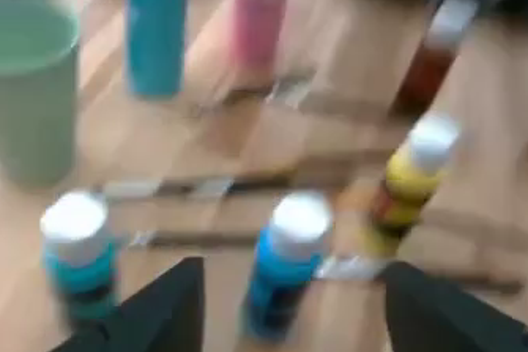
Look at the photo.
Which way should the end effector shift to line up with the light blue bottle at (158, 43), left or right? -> I'm going with left.
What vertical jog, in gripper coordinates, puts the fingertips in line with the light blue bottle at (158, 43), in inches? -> The up/down move of the end effector in its own frame that lines it up with the light blue bottle at (158, 43) is 1.4 inches up.
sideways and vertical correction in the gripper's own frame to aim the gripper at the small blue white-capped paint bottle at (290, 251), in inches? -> You'd move 0.3 inches to the right and 2.1 inches down.
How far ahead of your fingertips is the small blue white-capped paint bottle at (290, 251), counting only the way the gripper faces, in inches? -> 5.1 inches more.
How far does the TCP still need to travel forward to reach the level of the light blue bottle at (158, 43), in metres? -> Roughly 0.320 metres ahead of the tips.
